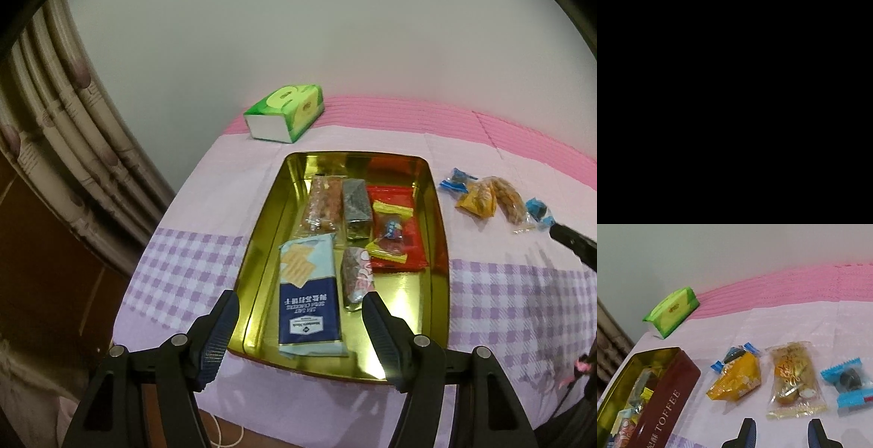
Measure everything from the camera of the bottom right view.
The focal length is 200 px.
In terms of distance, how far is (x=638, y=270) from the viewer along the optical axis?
650mm

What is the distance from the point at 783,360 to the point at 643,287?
0.683 metres

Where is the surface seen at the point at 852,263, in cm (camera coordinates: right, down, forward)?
(22.9, -16.4, 34.6)

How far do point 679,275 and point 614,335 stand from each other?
0.660 m

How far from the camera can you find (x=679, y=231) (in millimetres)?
480

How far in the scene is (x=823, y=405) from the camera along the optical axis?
158 mm

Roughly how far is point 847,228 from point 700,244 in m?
0.348

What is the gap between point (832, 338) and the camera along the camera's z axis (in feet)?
0.715

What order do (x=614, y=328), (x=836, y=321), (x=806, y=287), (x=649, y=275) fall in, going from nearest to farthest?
(x=836, y=321), (x=806, y=287), (x=649, y=275), (x=614, y=328)

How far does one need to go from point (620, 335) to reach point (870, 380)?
1.175 m

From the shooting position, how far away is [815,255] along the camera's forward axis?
0.380m

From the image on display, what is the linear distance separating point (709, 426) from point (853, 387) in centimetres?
15.4

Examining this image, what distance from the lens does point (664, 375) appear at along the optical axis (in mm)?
241

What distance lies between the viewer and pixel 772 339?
27.0cm

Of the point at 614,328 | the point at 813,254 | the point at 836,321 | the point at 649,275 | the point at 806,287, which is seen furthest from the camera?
the point at 614,328

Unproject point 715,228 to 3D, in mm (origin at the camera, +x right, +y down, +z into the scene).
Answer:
(-61, -263, 440)

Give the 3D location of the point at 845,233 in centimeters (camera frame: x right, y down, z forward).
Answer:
(19.8, -21.5, 31.7)

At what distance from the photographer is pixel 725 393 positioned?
20.1cm

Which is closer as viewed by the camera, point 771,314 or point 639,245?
point 771,314

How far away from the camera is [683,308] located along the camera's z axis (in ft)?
1.625

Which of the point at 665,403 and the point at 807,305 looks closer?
the point at 665,403

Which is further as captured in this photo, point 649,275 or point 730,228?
point 649,275

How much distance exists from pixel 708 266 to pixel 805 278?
272 mm
